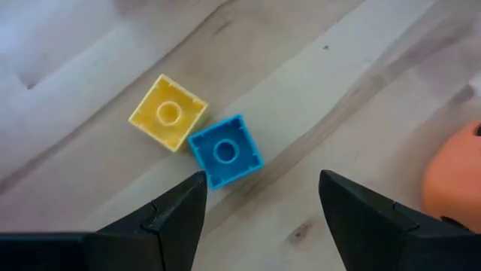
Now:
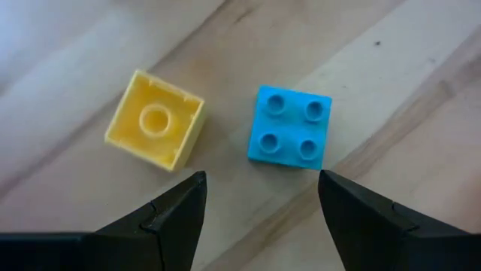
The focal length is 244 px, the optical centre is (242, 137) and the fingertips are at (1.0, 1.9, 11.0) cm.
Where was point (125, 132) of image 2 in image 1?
[144, 118]
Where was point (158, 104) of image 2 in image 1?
[173, 101]
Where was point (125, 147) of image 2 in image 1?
[144, 129]
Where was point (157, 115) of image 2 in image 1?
[170, 109]
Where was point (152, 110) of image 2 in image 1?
[168, 105]
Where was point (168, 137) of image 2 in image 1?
[176, 126]
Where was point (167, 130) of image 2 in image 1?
[176, 122]
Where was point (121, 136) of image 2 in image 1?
[141, 121]
